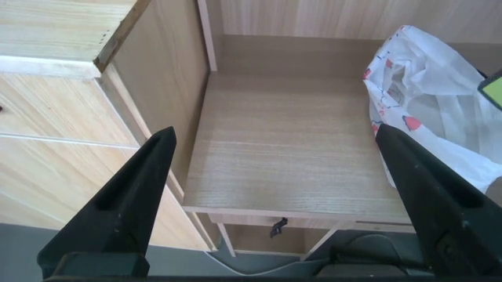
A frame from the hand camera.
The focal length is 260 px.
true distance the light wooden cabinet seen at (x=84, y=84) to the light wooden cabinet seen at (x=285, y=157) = 32.6 centimeters
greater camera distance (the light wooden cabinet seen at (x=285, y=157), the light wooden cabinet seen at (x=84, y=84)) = the light wooden cabinet seen at (x=285, y=157)
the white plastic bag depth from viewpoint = 54.4 centimeters
